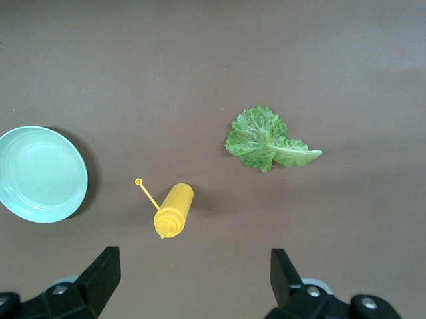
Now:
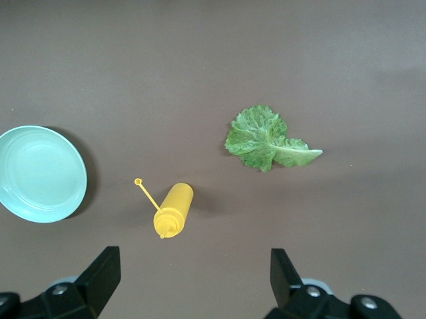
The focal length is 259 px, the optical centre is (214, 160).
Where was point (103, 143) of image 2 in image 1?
[104, 143]
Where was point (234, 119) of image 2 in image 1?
[234, 120]
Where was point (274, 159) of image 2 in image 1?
[274, 159]
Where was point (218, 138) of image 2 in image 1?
[219, 139]
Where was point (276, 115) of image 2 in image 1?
[276, 115]
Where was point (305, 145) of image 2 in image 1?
[305, 146]
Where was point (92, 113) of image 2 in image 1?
[92, 114]
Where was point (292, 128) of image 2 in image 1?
[292, 129]
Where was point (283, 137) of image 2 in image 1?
[283, 137]
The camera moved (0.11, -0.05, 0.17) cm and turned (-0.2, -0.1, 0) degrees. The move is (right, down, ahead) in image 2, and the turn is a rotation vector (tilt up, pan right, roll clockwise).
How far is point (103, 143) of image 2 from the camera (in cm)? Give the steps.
Match in image 1: (104, 143)
Lens distortion: small
Corrected for the turn = (104, 143) rotated by (0.2, 0.1, 0) degrees = (105, 142)
Parallax in x = 105 - 103 = 2 px, too small to triangulate
Estimated depth ≈ 51.4 cm
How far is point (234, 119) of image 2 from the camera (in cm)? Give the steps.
Match in image 1: (234, 120)
Lens distortion: small
Corrected for the turn = (234, 120) rotated by (0.2, 0.1, 0) degrees = (234, 119)
Parallax in x = 234 - 234 = 0 px, too small to triangulate
Estimated depth ≈ 49.6 cm
